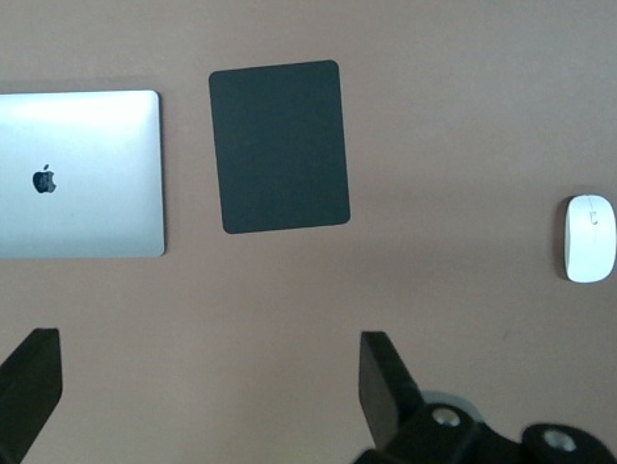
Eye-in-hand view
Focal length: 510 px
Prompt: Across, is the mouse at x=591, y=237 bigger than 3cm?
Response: yep

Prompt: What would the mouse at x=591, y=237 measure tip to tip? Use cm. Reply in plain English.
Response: It comes to about 11.4cm.

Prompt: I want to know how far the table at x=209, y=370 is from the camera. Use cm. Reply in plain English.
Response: Maybe 67.6cm.

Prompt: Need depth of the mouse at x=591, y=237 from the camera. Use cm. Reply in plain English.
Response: 62.9cm or so.

